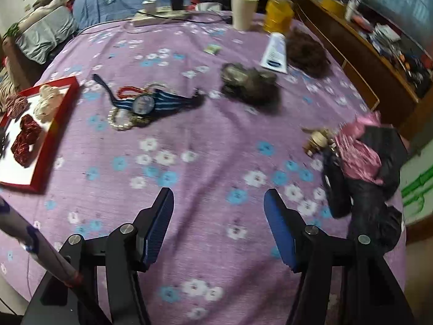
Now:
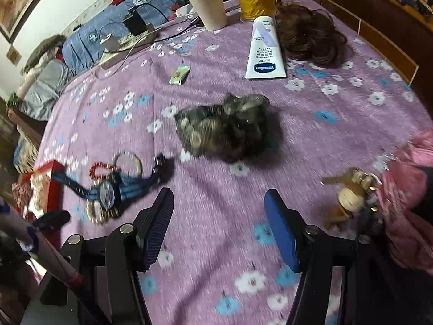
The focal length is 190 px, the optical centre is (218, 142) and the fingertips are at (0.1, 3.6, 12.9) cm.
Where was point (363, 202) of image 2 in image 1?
[326, 142]
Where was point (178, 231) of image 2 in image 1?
[203, 138]
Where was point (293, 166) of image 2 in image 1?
[284, 117]
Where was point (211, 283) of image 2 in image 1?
[226, 177]
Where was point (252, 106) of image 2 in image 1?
[269, 77]
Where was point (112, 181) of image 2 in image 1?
[151, 95]
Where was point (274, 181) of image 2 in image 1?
[272, 121]
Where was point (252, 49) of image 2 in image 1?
[268, 51]
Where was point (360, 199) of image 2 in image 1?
[325, 139]
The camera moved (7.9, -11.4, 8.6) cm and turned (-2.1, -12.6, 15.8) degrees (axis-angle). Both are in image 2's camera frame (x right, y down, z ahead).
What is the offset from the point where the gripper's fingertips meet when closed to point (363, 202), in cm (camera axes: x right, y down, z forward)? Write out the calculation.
In image 1: (326, 142)
Lens distortion: too large to triangulate
Estimated depth ≈ 12.5 cm
Right of the camera ≈ 12.7 cm
Down from the camera ≈ 5.3 cm
Offset = (right, down, depth) - fingertips = (12.7, 5.3, 12.5) - (0.1, 3.6, 12.9) = (12.6, 1.7, -0.4) cm
Would the fingertips close on that exact spot? no
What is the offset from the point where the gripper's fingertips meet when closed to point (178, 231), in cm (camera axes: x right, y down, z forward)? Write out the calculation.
In image 1: (203, 138)
Lens distortion: too large to triangulate
Estimated depth ≈ 18.4 cm
Right of the camera ≈ -4.3 cm
Down from the camera ≈ 9.5 cm
Offset = (right, down, depth) - fingertips = (-4.3, 9.5, 18.4) - (0.1, 3.6, 12.9) = (-4.4, 5.9, 5.5) cm
Would the fingertips close on that exact spot? no
